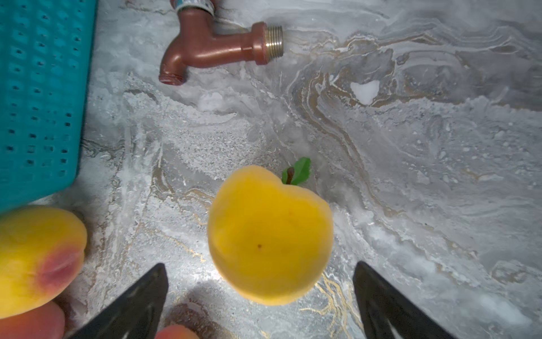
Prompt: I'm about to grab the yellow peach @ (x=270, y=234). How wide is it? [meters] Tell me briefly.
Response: The real-world width of the yellow peach @ (x=270, y=234) is close to 0.071 m.

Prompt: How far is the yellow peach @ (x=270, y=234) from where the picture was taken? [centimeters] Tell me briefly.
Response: From where the picture was taken, the yellow peach @ (x=270, y=234) is about 9.4 cm away.

